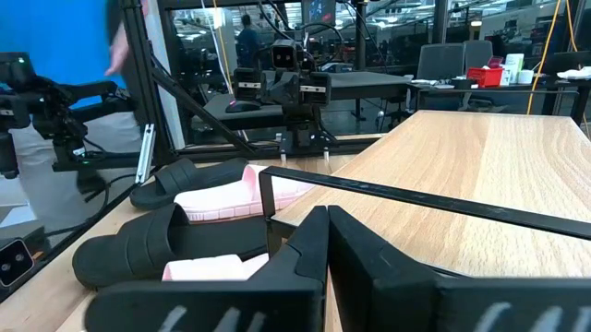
Question: Distance of pixel (205,235) from the lens?
1. 0.04 m 2. 0.18 m 3. 0.39 m 4. 0.08 m
Answer: 3.

Question: How far back from the lens is pixel (17,302)?
1. 0.54 m 2. 0.33 m
Answer: 2.

Question: Between pixel (403,15) and pixel (346,295), which is at greater depth?
1. pixel (346,295) 2. pixel (403,15)
Answer: 2.

Question: What margin of depth does pixel (492,20) have over pixel (24,71)?
1. 1.37 m 2. 2.70 m 3. 0.70 m 4. 0.35 m
Answer: 2.

Question: Judging from the image, how far is pixel (492,20) from pixel (346,295)?
1. 2.29 m 2. 4.20 m
Answer: 2.

